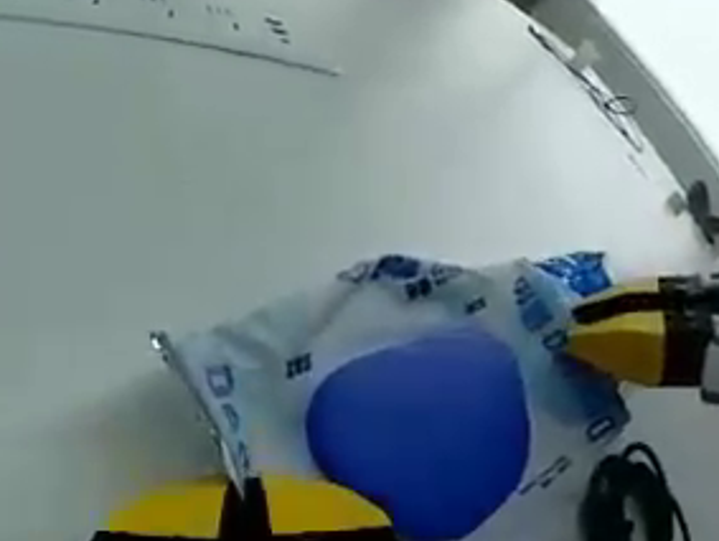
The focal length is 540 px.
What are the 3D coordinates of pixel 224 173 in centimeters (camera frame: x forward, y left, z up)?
(20.4, 5.3, 3.8)

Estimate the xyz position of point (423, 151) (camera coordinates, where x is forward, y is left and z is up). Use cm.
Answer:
(33.0, -4.1, 7.4)

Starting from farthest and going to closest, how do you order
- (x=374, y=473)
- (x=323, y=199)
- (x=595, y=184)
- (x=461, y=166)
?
1. (x=595, y=184)
2. (x=461, y=166)
3. (x=323, y=199)
4. (x=374, y=473)

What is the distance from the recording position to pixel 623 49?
1979mm

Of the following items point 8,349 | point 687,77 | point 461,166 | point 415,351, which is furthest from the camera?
point 687,77

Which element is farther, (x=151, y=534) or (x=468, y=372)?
(x=468, y=372)

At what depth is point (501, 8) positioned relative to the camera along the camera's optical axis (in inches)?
41.64

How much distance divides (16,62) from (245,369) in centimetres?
15.2

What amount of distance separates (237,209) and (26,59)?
0.349 ft

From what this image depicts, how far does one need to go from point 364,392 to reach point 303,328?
0.028m

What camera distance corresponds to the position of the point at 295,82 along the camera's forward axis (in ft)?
0.924

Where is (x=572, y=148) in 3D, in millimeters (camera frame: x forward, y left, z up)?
(631, -277, 147)

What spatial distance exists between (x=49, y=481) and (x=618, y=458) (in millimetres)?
272

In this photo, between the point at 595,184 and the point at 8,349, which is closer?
the point at 8,349

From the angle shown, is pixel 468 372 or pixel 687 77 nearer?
pixel 468 372

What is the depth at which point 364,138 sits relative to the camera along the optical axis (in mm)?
292

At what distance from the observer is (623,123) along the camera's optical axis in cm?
127.9

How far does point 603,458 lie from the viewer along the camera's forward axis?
10.27 inches

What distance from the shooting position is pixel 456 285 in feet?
0.721

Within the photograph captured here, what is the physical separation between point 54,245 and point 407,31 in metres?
0.426

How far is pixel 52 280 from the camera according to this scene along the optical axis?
0.438ft

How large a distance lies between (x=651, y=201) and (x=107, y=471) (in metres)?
0.958

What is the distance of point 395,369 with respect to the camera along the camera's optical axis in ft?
0.559
